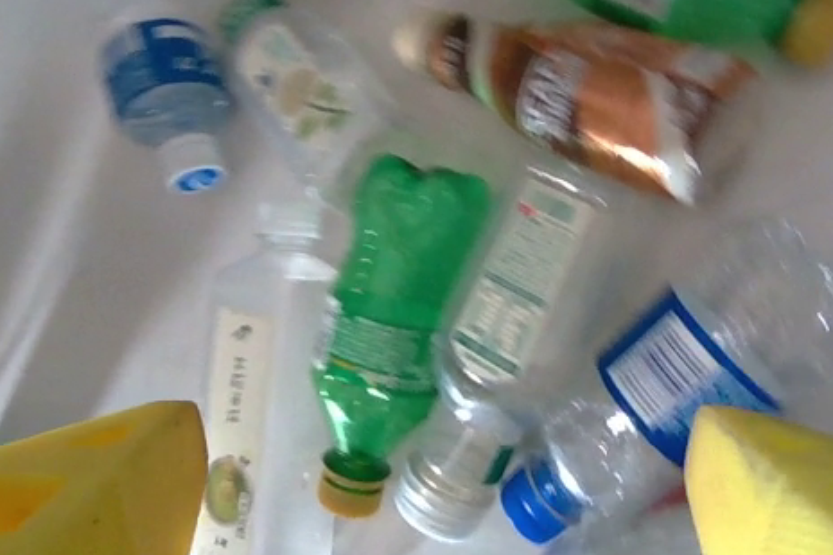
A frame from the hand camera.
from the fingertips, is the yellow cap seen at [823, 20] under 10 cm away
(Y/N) N
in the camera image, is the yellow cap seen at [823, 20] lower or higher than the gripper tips higher
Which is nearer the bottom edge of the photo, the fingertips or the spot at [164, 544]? the spot at [164, 544]
